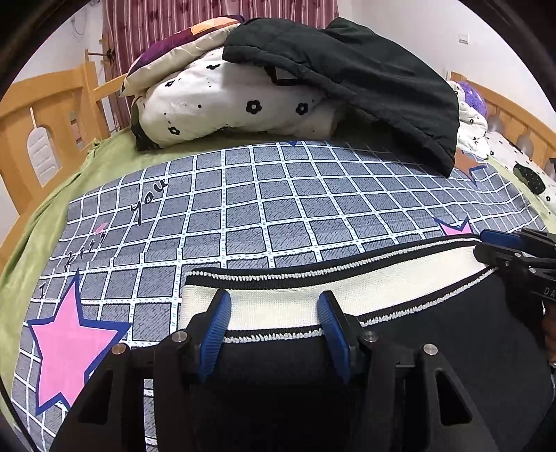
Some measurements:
From the camera's viewpoint, is the black jacket at (365, 80) closer in than the floral white duvet at (236, 104)? Yes.
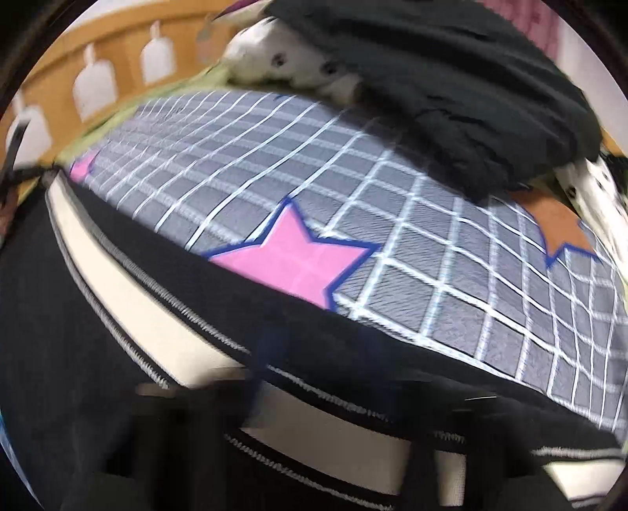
From the camera's viewpoint, is point (340, 70) closer in than point (476, 215)? No.
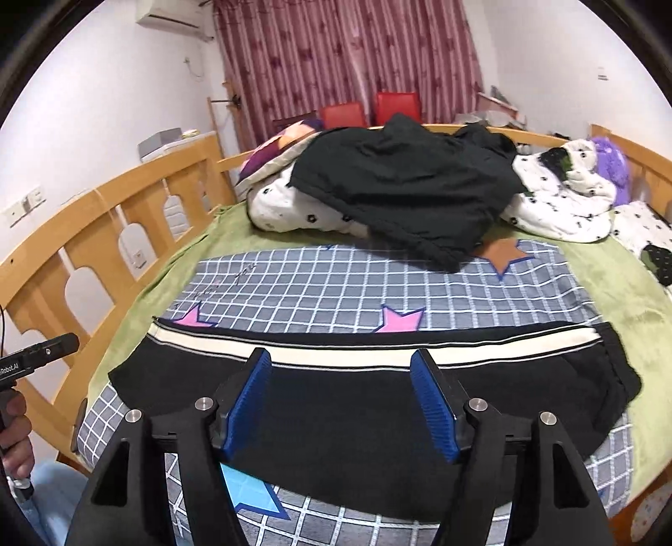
From the camera's viewpoint, is point (313, 273) closer in than point (492, 473)? No.
